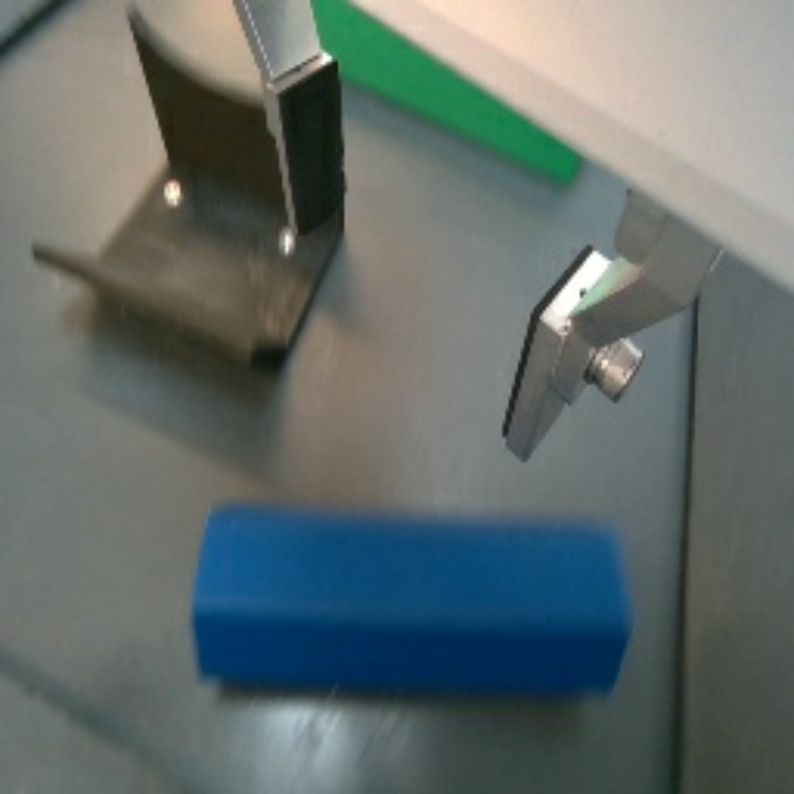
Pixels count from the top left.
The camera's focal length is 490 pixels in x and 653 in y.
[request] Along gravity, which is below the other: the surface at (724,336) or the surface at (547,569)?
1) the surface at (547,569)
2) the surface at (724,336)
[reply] 2
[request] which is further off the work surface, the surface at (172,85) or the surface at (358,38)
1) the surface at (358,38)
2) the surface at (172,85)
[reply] 2
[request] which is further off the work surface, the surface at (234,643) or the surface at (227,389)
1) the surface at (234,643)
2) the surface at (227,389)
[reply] 1
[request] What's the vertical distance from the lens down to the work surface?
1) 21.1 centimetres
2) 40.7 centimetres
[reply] 1
